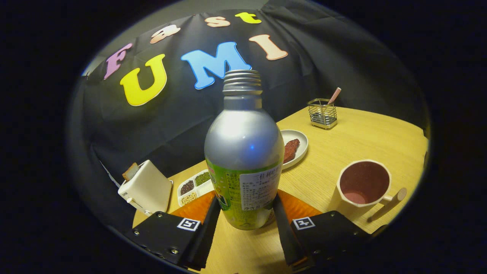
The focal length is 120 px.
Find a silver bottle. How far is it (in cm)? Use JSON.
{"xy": [244, 143], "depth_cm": 7.3}
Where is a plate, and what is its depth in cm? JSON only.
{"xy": [291, 134], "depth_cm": 41.3}
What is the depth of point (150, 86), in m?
0.428
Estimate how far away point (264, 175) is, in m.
0.081
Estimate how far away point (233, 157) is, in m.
0.073
